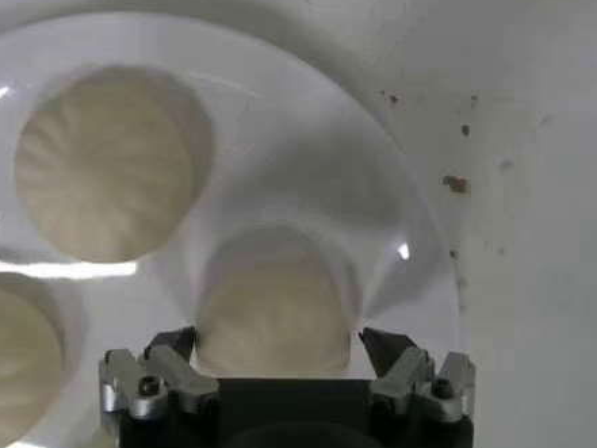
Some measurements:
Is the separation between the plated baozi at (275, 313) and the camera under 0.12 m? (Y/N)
N.
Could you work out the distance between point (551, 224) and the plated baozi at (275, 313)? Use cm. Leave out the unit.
16.2
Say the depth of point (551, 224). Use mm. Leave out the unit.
258
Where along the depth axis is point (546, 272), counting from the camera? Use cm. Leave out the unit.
26.1
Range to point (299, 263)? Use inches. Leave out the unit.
9.3
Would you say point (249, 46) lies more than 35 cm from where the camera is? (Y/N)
N.
